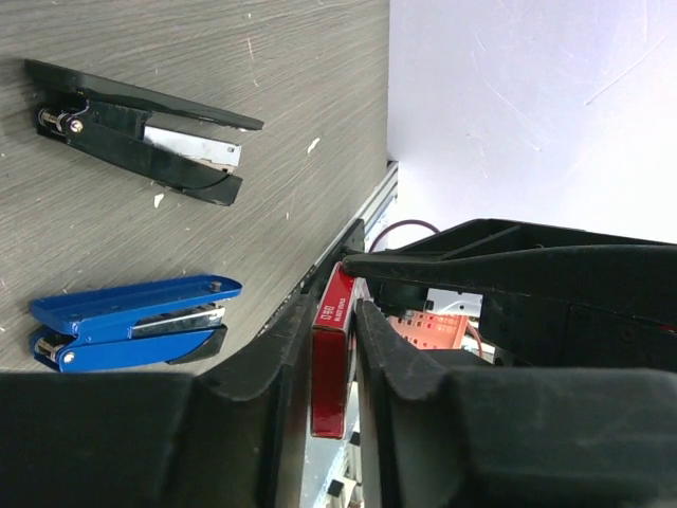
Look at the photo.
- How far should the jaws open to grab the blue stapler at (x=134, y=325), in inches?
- 2.0 in
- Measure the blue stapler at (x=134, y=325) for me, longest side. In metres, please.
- 0.133 m
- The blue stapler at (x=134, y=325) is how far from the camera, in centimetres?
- 25.2 cm
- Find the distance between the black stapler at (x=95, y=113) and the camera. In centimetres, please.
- 20.1 cm
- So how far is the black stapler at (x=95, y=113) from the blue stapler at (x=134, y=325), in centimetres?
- 12.4 cm
